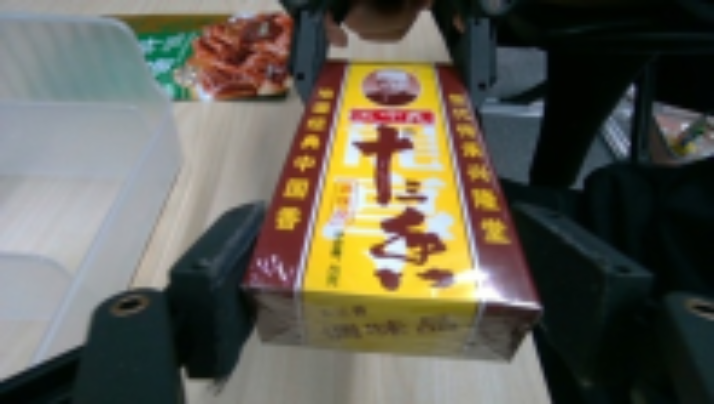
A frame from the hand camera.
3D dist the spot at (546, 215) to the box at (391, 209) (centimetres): 3.6
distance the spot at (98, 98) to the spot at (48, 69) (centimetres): 3.0
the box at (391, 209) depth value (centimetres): 8.3
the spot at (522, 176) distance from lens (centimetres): 121.1
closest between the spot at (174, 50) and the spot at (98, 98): spot at (98, 98)
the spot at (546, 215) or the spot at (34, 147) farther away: spot at (34, 147)
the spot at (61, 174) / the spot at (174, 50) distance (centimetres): 16.0
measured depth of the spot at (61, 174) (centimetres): 25.2
